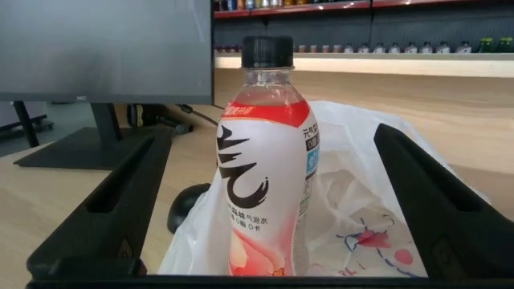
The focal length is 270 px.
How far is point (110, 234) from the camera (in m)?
0.067
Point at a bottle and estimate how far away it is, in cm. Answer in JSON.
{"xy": [268, 135], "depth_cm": 13.5}
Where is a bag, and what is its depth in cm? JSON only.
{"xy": [361, 246], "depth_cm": 27.9}
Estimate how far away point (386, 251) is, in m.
0.272
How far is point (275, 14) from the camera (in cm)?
183.9
